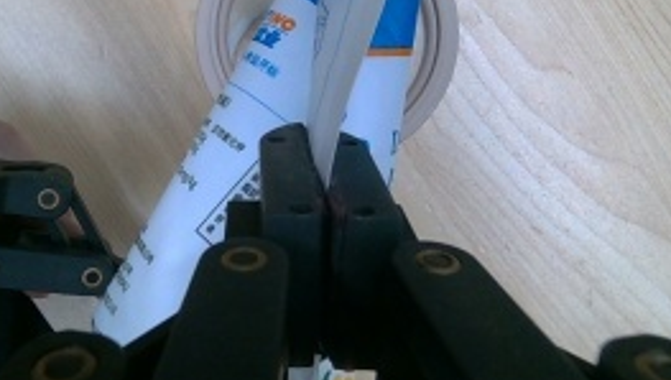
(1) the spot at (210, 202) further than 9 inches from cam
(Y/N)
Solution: N.
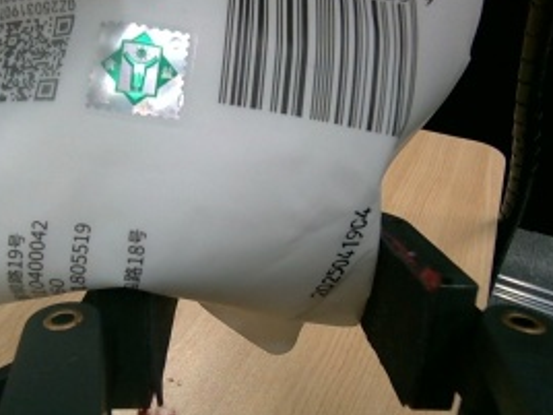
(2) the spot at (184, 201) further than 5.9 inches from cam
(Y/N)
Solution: N.
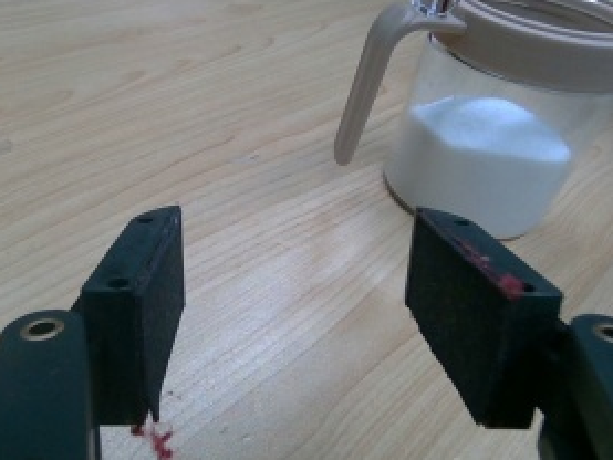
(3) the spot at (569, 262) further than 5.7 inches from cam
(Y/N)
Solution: Y.
